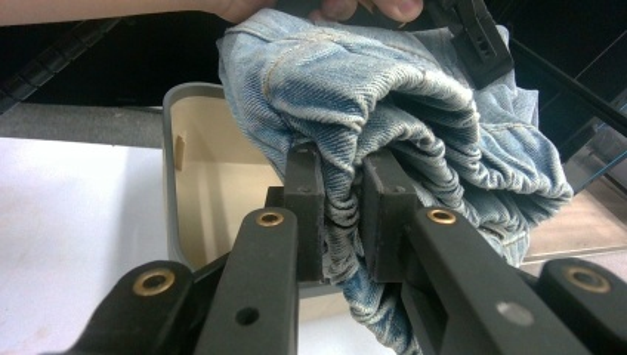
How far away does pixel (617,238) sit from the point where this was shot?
89.2in or so.
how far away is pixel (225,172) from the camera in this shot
It's roughly 13.1in from the lens.
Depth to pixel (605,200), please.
About 107.2in from the camera.
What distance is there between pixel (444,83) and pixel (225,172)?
Around 10.5in.
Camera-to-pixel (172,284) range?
Estimated at 2.3in.
